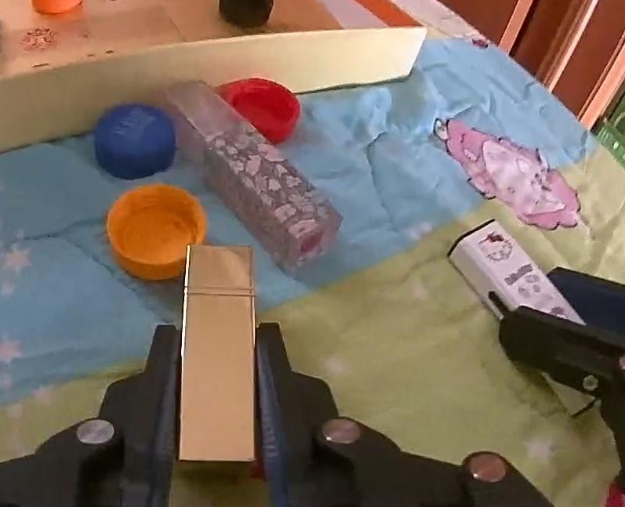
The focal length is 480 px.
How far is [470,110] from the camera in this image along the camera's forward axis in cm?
25.3

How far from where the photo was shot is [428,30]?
318 millimetres

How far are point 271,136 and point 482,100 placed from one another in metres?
0.152

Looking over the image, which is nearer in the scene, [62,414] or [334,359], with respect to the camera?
[62,414]

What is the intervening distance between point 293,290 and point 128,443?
0.268 feet

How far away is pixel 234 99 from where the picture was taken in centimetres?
18.4

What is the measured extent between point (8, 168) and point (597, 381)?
0.205 meters

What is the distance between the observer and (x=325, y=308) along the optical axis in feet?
0.487

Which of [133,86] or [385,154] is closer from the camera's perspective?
[133,86]

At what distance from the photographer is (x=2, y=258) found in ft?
0.411

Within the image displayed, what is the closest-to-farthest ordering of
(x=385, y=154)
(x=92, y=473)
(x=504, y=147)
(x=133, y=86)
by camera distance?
(x=92, y=473) → (x=133, y=86) → (x=385, y=154) → (x=504, y=147)

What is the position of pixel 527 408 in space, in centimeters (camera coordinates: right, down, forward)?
(7.5, 5.3, 14.6)

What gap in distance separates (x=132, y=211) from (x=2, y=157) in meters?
0.060

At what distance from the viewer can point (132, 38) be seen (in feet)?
0.683

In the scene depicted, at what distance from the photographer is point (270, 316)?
14.2cm

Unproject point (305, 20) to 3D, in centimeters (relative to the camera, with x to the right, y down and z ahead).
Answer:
(0.0, -13.7, 26.2)

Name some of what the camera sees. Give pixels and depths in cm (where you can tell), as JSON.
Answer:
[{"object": "orange cap", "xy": [156, 230], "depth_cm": 14.2}, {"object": "patterned clear box", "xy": [256, 175]}, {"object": "cream tray", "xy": [28, 117], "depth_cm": 14.4}, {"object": "red cap", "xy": [260, 109], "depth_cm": 19.3}, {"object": "gold box", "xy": [219, 295], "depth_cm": 11.8}]

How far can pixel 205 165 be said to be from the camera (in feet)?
0.529
